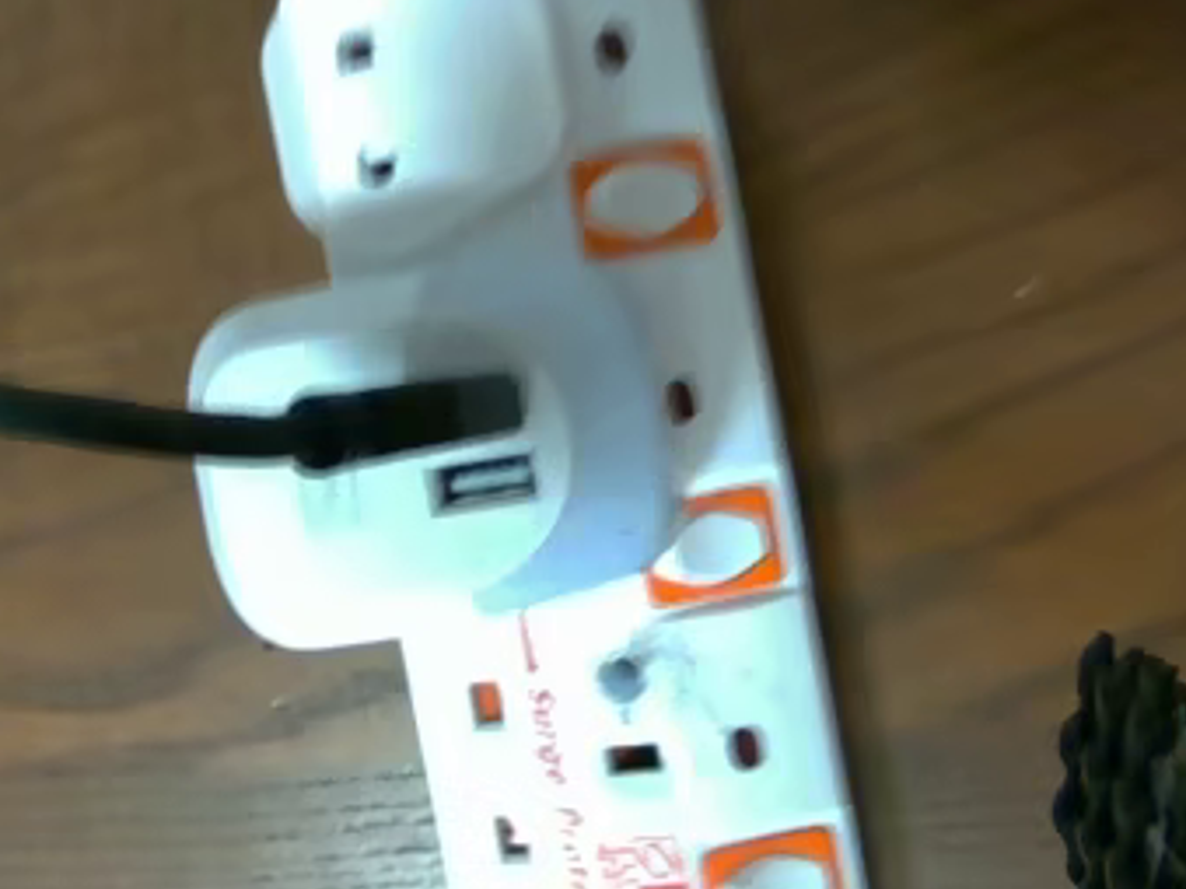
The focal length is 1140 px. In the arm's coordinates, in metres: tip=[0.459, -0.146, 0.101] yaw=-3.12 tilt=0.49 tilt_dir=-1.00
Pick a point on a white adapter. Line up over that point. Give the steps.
White adapter: at (568, 554)
Where the gripper would land: (610, 615)
Gap right in the image: about -0.001 m
Gap up in the image: about 0.013 m
Image right, in the arm's axes = (cos(yaw), sin(yaw)) = (cos(-3.12), sin(-3.12)) = (-1.000, -0.022)
Image up, in the arm's axes = (-sin(yaw), cos(yaw)) = (0.022, -1.000)
Move = gap right * image right + gap up * image up = -0.001 * (-1.000, -0.022) + 0.013 * (0.022, -1.000) = (0.001, -0.013) m
New position = tip + move = (0.459, -0.146) + (0.001, -0.013) = (0.460, -0.159) m
Length of the move = sqrt(0.001^2 + (-0.013)^2) = 0.013 m
Lined up before moving (within 0.02 m)? 0.013 < 0.02, so yes
